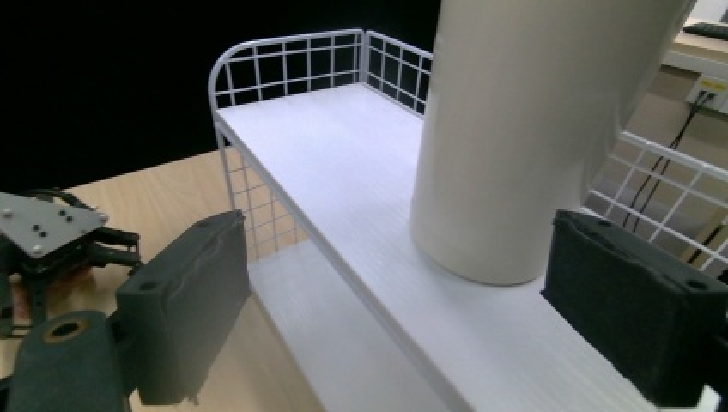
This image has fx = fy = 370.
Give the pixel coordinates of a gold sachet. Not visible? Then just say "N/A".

N/A

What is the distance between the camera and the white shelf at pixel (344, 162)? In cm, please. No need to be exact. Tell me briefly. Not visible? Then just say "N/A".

About 26 centimetres from the camera.

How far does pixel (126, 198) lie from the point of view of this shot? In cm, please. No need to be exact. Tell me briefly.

Its depth is about 54 centimetres.

